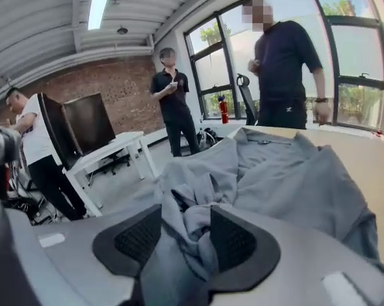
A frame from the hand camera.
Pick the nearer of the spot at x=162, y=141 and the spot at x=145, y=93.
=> the spot at x=145, y=93
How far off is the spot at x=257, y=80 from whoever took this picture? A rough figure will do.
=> ~165 centimetres
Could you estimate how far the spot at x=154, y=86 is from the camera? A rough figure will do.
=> ~117 centimetres
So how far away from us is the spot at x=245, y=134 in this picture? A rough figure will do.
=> ~37 centimetres
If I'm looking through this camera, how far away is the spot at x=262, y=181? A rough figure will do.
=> ~20 centimetres
